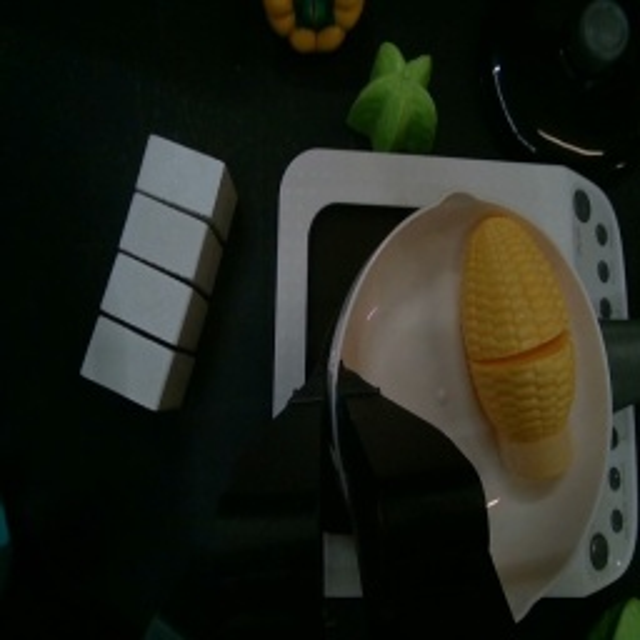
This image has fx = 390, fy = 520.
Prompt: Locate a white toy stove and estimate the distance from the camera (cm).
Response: (x=326, y=201), 18.0 cm

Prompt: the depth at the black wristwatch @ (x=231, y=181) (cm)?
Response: The camera can't see the black wristwatch from here.

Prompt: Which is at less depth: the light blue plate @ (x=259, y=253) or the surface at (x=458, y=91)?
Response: I don't see any light blue plate in this image.

